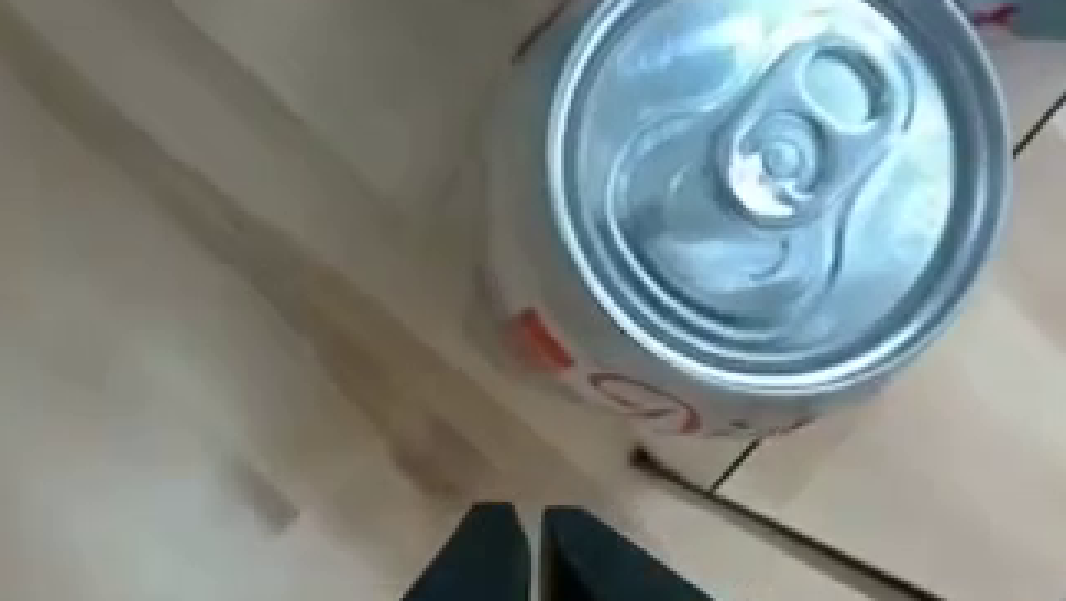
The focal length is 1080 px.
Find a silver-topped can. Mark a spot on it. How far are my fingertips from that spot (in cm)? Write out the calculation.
Where the fingertips would meet: at (559, 561), depth ≈ 10.9 cm
Silver-topped can: at (780, 166), depth ≈ 11.9 cm
Ahead = object depth − fingertip depth = 11.9 − 10.9 = 1.0 cm
Right of the fingertips ≈ 2.6 cm
Down from the fingertips ≈ -4.2 cm
Total distance = √(ahead² + right² + down²) = √(1.0² + 2.6² + (-4.2)²) = 5.0 cm
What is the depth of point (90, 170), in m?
0.281
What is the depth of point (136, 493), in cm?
28.3
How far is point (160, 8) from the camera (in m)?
0.281
